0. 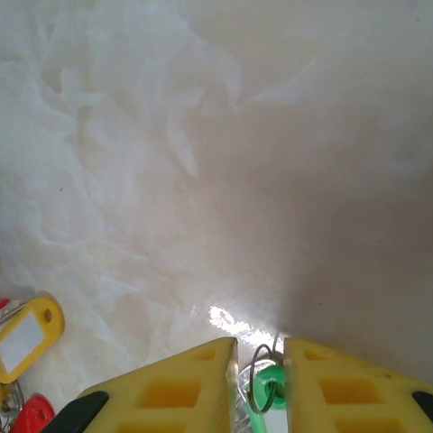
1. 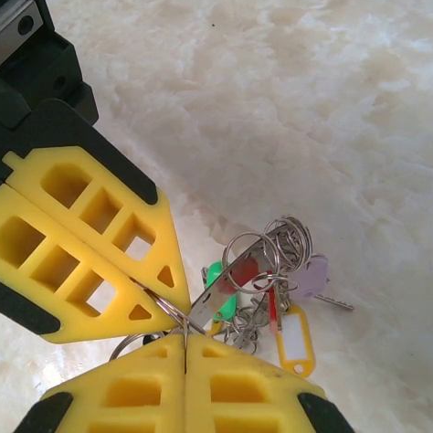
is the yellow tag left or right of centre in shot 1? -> right
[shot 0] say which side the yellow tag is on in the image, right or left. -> left
